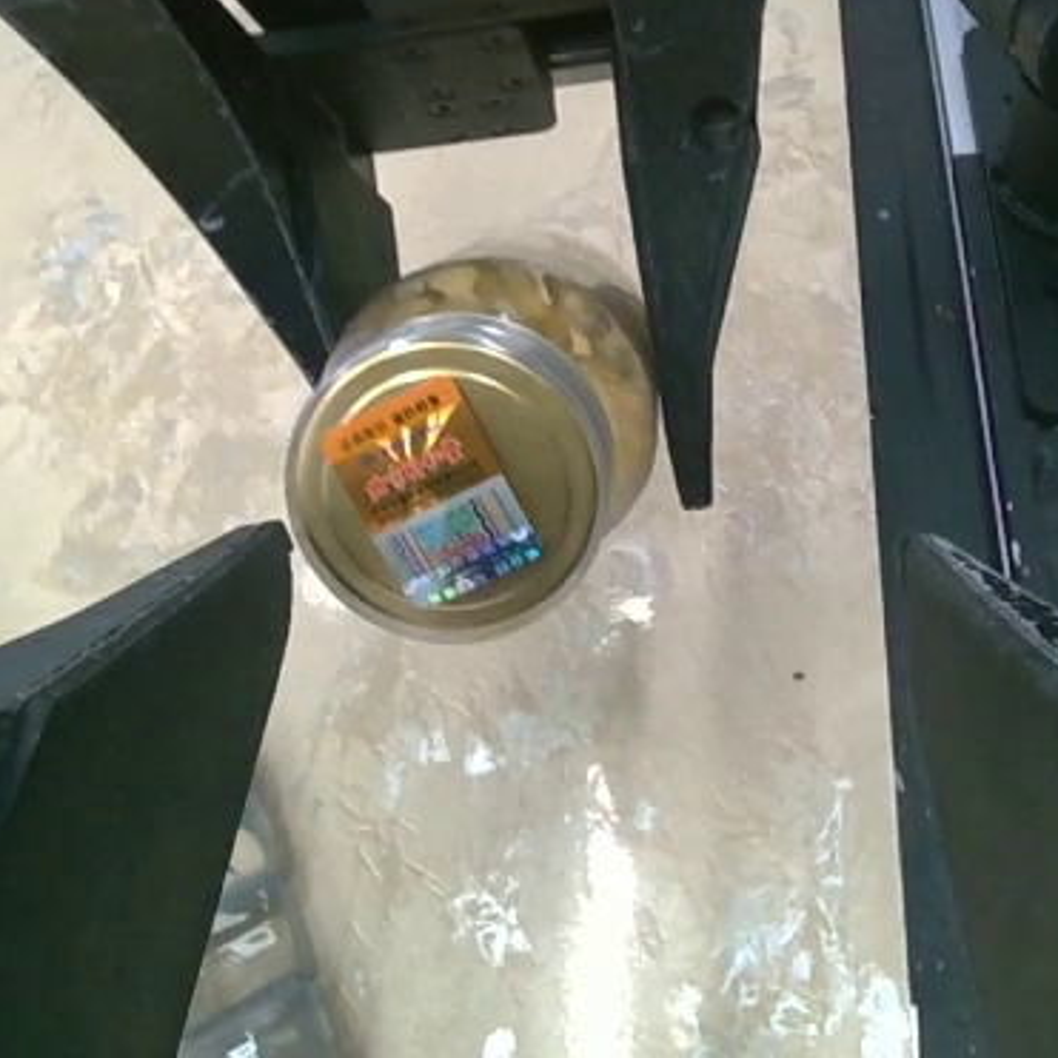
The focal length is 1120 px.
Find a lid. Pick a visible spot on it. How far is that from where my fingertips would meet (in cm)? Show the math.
Where the fingertips would meet: at (589, 566), depth ≈ 14.8 cm
Lid: at (446, 471), depth ≈ 13.3 cm
Forward = object depth - fingertip depth = 13.3 - 14.8 = -1.5 cm
Right of the fingertips ≈ -1.6 cm
Down from the fingertips ≈ -1.4 cm
Distance = sqrt(forward^2 + right^2 + down^2) = sqrt((-1.5)^2 + (-1.6)^2 + (-1.4)^2) = 2.6 cm
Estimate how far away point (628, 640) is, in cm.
35.2
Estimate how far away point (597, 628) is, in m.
0.355
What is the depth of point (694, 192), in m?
0.171
